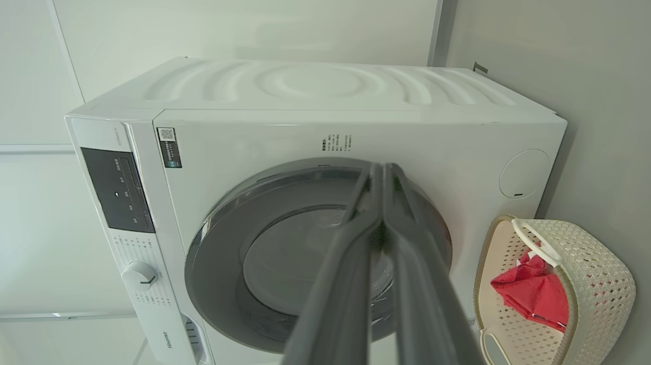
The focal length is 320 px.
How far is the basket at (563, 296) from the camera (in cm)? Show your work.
Real span ≈ 27.7 cm
Edges: (475, 296), (634, 296)
Apparent span = 634 - 475 = 159 px
Distance from the camera = focal length · real span / apparent span = 320 · 27.7 / 159 = 55.7 cm
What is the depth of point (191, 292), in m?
0.53
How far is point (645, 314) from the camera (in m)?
0.44
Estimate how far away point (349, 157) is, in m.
0.51
